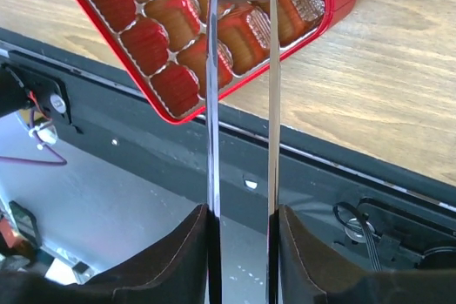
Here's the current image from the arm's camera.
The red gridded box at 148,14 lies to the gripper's left.
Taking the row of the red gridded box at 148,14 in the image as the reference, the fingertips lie below it.
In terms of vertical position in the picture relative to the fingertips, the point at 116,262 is further down.
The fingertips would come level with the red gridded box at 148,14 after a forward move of 184 millimetres.
